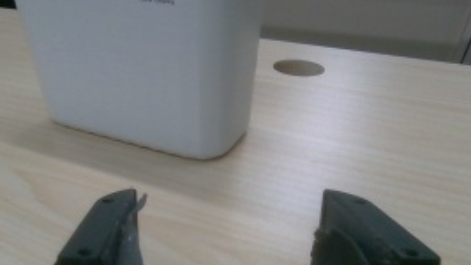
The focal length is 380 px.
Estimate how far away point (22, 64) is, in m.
0.386
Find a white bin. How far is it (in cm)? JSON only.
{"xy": [145, 43], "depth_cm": 20.7}
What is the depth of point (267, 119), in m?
0.286
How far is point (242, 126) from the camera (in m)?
0.248
